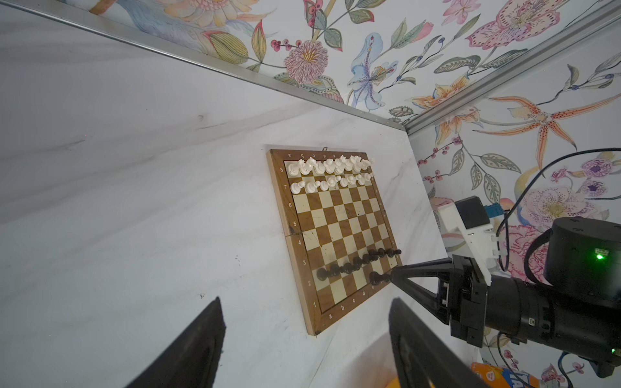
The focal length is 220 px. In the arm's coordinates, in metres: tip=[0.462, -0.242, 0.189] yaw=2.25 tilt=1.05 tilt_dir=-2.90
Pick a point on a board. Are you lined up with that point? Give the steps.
Board: at (335, 222)
Where the gripper would land if it went straight down: (202, 306)
Gap right in the picture ≈ 0.177 m
Gap up in the picture ≈ 0.109 m
Picture right, in the arm's axes = (cos(yaw), sin(yaw)) = (cos(2.25), sin(2.25)) = (-0.628, 0.778)
Picture up, in the arm's axes = (-sin(yaw), cos(yaw)) = (-0.778, -0.628)
Move = gap right × picture right + gap up × picture up = 0.177 × (-0.628, 0.778) + 0.109 × (-0.778, -0.628) = (-0.196, 0.069) m
New position = tip + move = (0.462, -0.242) + (-0.196, 0.069) = (0.266, -0.173) m
Distance to move = √((-0.196)² + 0.069²) = 0.208 m
Lined up (within 0.02 m)? 0.208 ≥ 0.02, so no
